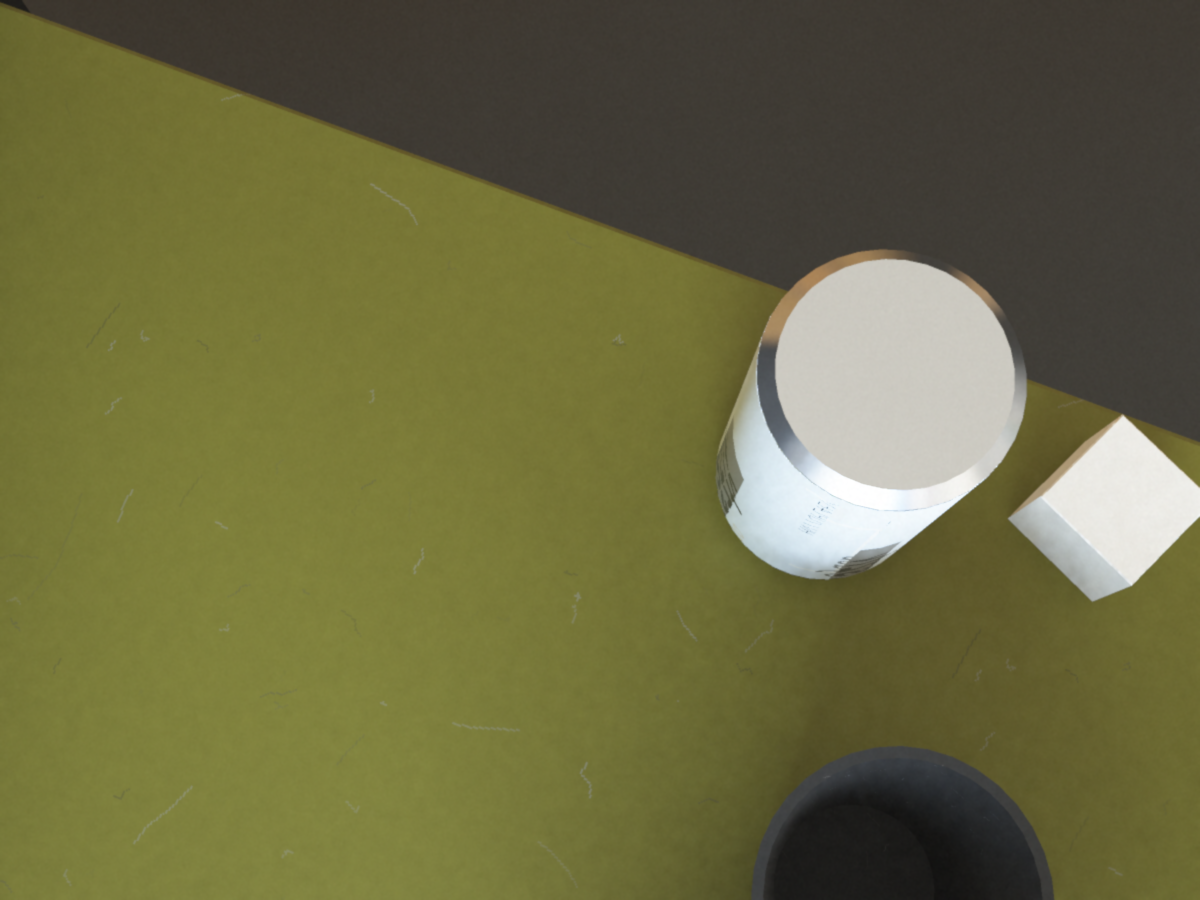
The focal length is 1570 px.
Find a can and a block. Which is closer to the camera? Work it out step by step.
Can: at (868, 412), depth ~ 37.6 cm
Block: at (1109, 510), depth ~ 45.9 cm
Compare the depths: 37.6 < 45.9
Answer: can
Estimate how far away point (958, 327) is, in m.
0.381
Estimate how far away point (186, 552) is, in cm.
48.8
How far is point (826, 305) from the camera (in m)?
0.381
